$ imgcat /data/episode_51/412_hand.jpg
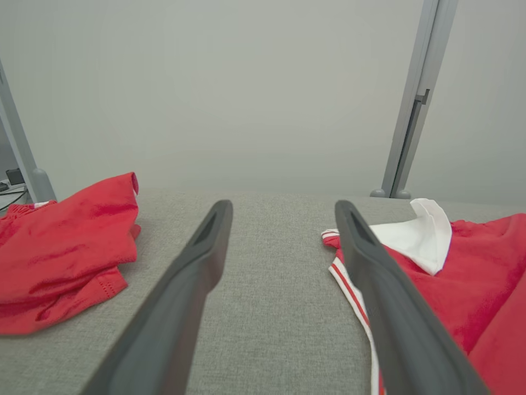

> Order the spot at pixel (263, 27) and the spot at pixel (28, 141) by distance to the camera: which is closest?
the spot at pixel (263, 27)
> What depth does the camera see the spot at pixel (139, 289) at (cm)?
25.4 cm
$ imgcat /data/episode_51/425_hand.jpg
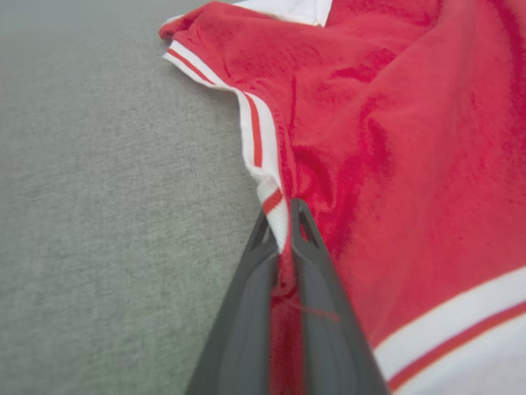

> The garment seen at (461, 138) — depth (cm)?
11.7 cm
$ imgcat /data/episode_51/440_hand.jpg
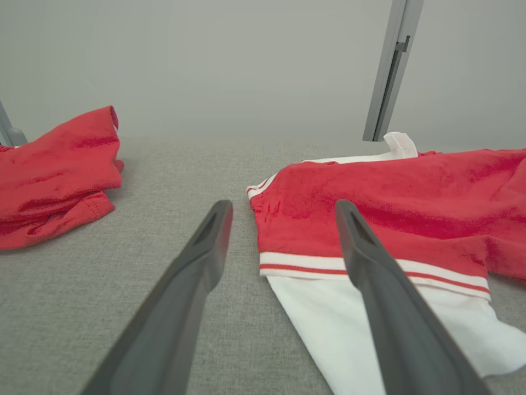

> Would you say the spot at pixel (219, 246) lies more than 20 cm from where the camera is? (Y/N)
N
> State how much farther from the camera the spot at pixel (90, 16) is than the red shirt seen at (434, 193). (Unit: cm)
35.0 cm
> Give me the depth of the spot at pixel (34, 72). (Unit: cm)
69.0 cm
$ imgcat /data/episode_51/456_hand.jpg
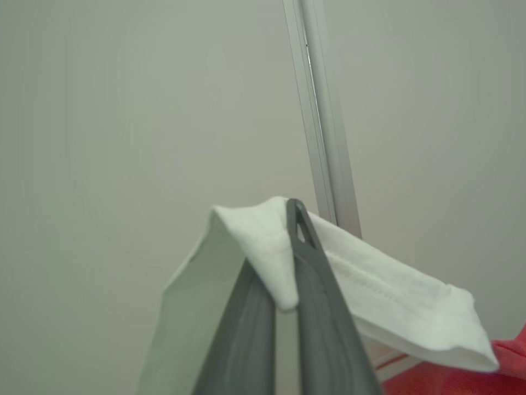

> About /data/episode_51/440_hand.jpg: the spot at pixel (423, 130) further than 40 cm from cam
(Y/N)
Y
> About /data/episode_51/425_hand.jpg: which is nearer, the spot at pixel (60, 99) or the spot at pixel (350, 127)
the spot at pixel (350, 127)
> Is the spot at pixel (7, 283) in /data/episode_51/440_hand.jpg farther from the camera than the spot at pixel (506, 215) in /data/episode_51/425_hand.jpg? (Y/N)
Y
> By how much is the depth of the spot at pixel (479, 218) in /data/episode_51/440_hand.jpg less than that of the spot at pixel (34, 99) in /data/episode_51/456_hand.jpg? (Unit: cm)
14.5 cm
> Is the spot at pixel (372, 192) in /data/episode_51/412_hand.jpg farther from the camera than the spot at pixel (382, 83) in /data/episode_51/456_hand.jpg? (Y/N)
Y
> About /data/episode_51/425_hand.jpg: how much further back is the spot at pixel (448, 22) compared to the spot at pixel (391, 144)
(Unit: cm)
3.9 cm
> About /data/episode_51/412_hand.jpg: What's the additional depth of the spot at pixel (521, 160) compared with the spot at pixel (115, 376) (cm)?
55.0 cm
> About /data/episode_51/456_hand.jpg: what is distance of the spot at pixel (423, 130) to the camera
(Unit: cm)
45.3 cm
